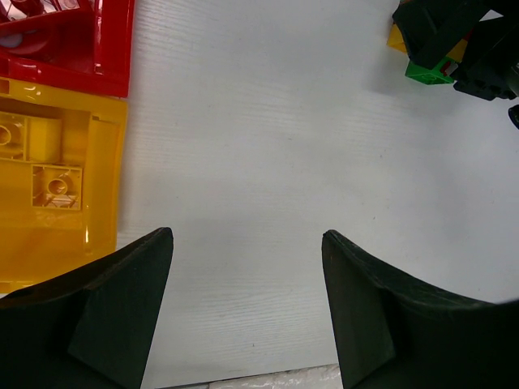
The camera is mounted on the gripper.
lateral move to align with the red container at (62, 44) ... left: 11.2 cm
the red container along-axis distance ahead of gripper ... 10.9 cm
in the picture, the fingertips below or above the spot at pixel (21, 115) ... below
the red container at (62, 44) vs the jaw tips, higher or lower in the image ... higher
